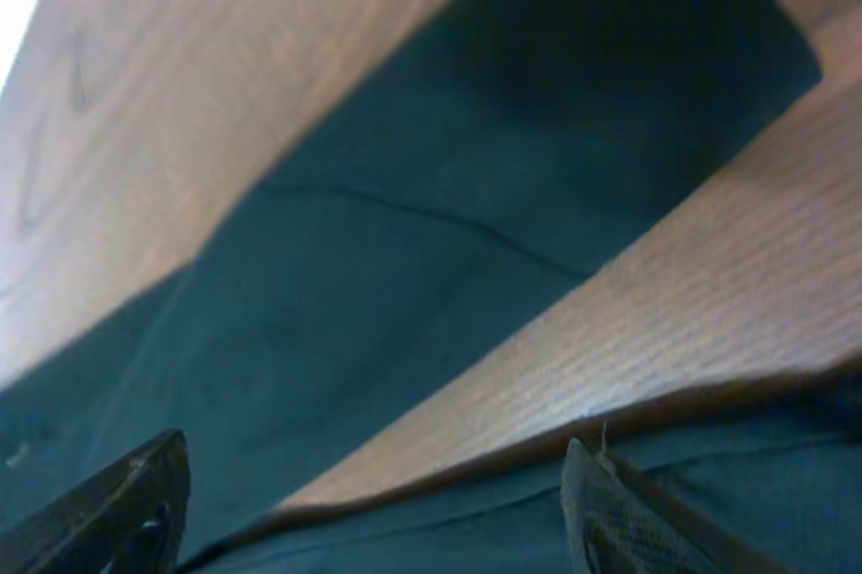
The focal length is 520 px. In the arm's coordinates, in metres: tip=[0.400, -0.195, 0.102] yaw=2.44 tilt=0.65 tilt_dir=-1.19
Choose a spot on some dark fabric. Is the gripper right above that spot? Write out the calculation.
Dark fabric: at (553, 112)
Spot straight below the gripper: (550, 346)
Error right in the image ≈ -0.002 m
Error up in the image ≈ 0.082 m
Image right, in the arm's axes = (cos(yaw), sin(yaw)) = (cos(2.44), sin(2.44)) = (-0.764, 0.645)
Image up, in the arm's axes = (-sin(yaw), cos(yaw)) = (-0.645, -0.764)
Move = error right × image right + error up × image up = -0.002 × (-0.764, 0.645) + 0.082 × (-0.645, -0.764) = (-0.051, -0.064) m
Goal = tip + move = (0.400, -0.195) + (-0.051, -0.064) = (0.349, -0.259) m
Length of the move = √((-0.051)² + (-0.064)²) = 0.082 m
Lined up (within 0.02 m)? 0.082 ≥ 0.02, so no
